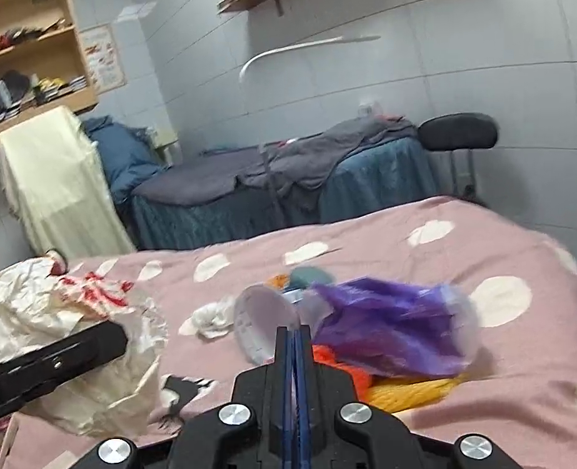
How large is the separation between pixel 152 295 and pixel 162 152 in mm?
2530

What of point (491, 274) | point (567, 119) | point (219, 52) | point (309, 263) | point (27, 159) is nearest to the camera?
point (491, 274)

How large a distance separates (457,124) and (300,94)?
2.985ft

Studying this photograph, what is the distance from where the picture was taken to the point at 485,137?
1151mm

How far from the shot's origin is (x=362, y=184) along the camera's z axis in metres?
1.122

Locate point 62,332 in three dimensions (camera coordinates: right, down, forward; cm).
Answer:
(-11.0, 4.7, 15.9)

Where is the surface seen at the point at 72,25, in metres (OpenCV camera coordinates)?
(-1.188, -1.157, 1.651)

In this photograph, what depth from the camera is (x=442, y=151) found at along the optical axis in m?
1.325

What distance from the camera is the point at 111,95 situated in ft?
9.077

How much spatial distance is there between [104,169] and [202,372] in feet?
7.497

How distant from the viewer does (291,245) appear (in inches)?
25.17

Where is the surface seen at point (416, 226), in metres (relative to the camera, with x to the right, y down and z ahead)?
(0.180, -0.012, 0.521)

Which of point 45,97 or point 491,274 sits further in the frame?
point 45,97

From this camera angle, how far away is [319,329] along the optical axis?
35.1 centimetres

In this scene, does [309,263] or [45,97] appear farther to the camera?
[45,97]

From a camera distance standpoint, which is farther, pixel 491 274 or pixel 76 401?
pixel 491 274

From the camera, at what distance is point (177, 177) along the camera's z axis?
6.634 ft

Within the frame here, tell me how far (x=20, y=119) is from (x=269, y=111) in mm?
1391

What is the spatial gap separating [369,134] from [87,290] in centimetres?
119.9

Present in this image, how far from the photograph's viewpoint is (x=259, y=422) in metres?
0.082

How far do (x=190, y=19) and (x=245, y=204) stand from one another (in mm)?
1757

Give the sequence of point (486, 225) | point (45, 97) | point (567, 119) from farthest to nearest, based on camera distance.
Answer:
point (45, 97)
point (567, 119)
point (486, 225)

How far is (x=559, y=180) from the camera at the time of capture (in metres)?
1.099
